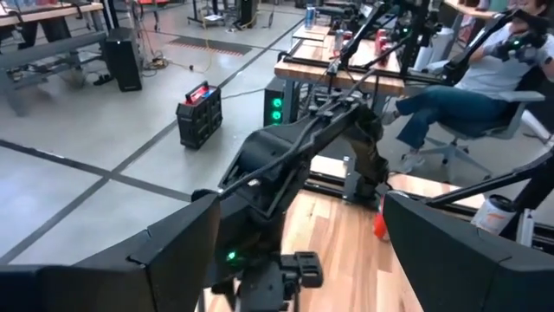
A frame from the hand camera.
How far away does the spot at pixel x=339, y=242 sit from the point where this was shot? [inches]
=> Around 27.3 inches.
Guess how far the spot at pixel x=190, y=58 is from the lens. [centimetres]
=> Around 423.6 centimetres.
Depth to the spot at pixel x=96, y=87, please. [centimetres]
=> Around 326.2 centimetres.
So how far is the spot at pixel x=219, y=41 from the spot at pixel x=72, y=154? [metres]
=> Around 3.514 metres.
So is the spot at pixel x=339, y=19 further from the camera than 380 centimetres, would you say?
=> Nope.
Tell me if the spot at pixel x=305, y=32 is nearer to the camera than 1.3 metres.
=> Nope.
